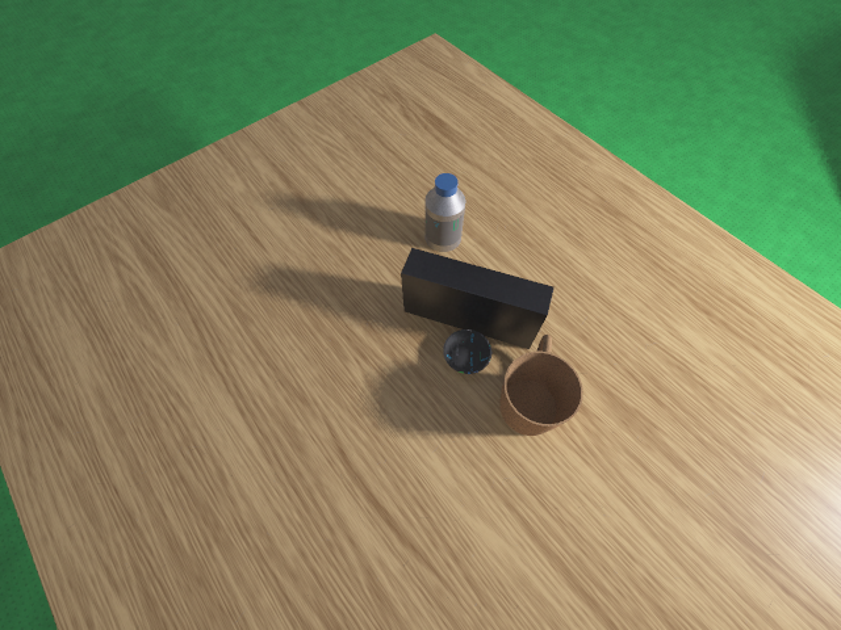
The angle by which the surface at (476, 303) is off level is 90 degrees.
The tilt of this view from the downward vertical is 28 degrees.
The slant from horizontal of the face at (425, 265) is 0 degrees.
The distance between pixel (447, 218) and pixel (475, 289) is 131 mm.
